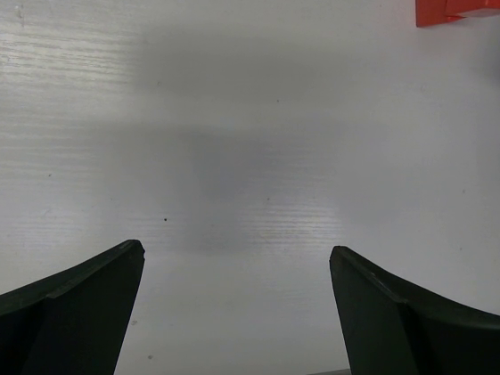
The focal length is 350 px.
Relative to the jaws, the side-to-side position of the long red-orange block at (x=436, y=9) is 12.7 cm to the right.
The axial distance from the jaws to the long red-orange block at (x=436, y=9) is 16.6 cm.
